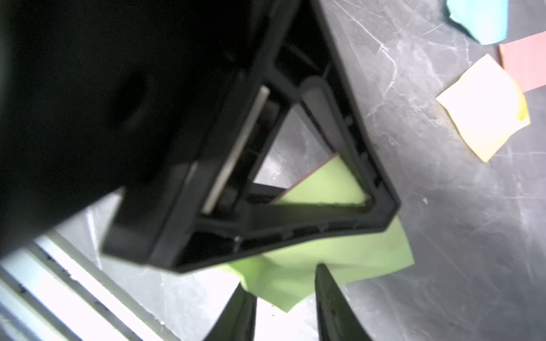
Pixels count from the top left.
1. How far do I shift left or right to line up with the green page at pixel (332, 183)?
Right: 1.9 centimetres
